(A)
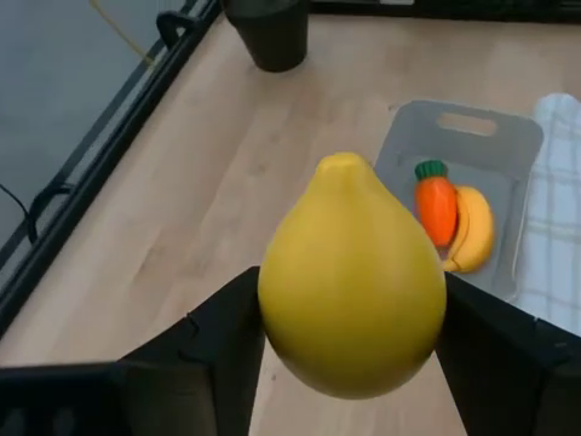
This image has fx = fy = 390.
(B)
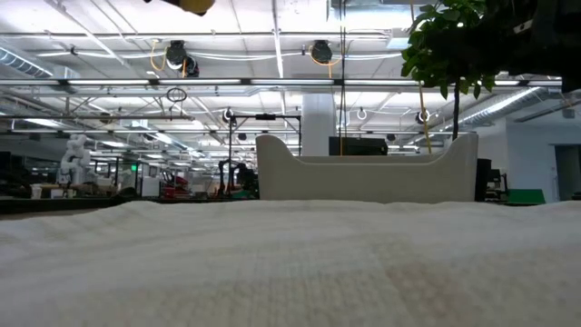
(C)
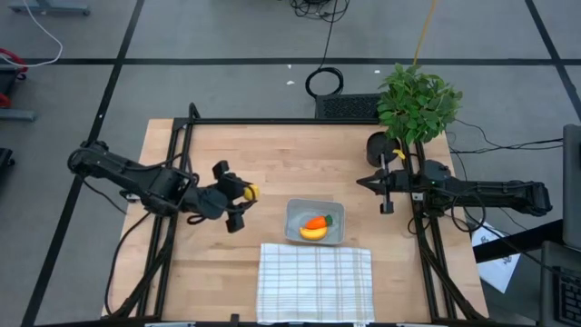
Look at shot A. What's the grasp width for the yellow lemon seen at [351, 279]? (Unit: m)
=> About 0.041 m
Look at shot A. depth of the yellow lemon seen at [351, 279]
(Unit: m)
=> About 0.073 m
